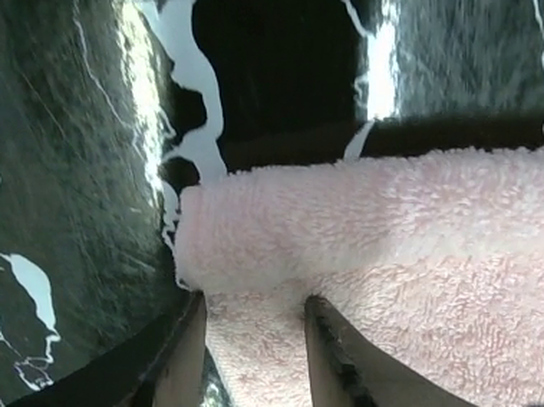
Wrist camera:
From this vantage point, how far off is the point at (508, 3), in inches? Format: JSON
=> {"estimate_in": 4.5}
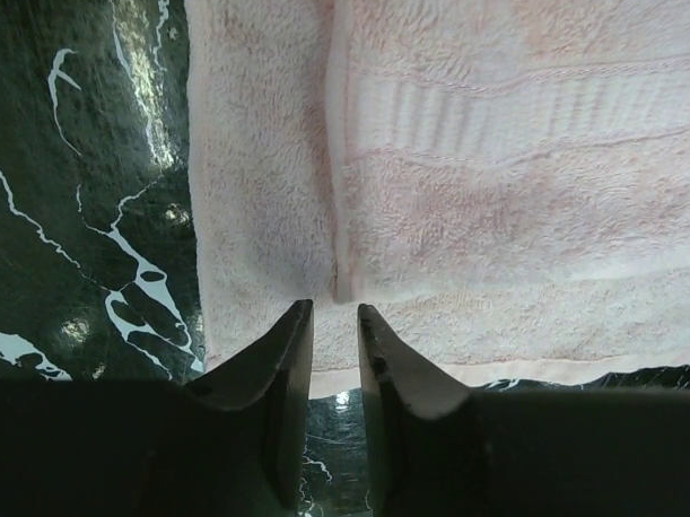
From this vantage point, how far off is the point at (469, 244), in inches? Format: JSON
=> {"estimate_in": 6.3}
